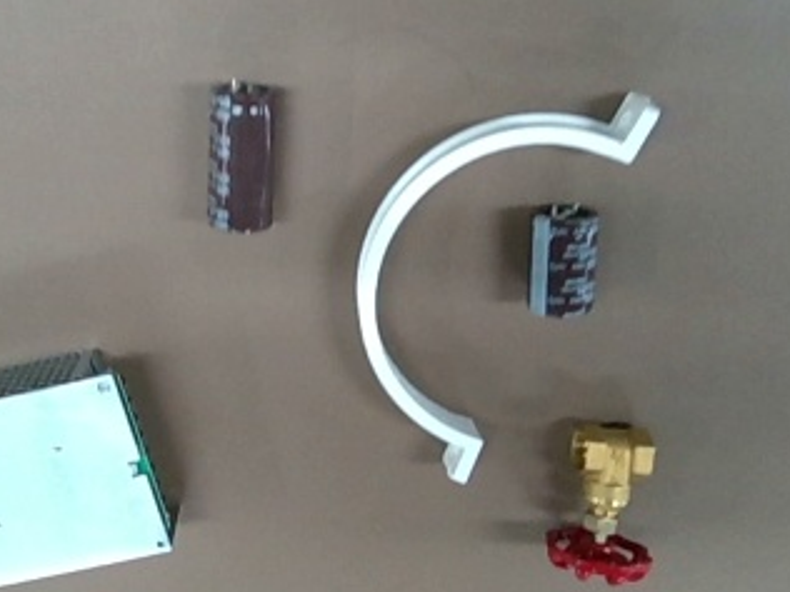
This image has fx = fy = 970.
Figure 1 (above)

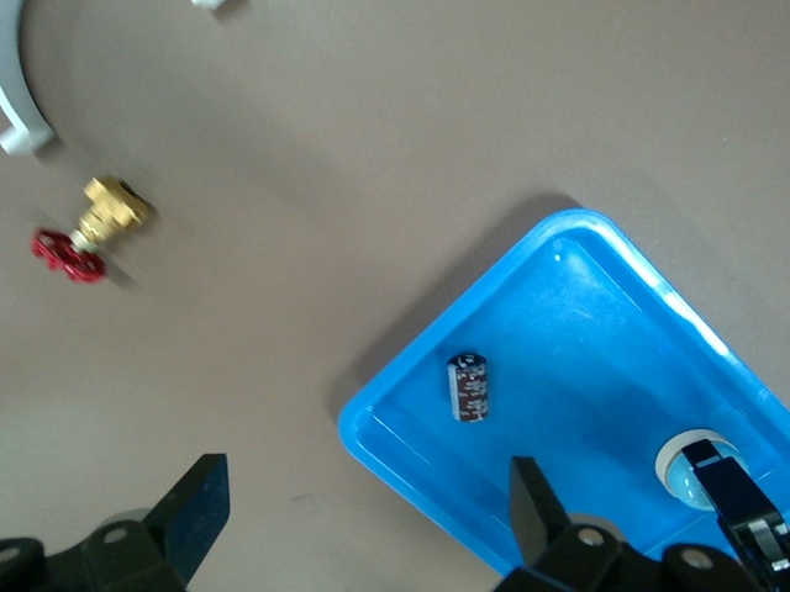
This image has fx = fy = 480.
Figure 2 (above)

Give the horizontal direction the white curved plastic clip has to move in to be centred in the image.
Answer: right
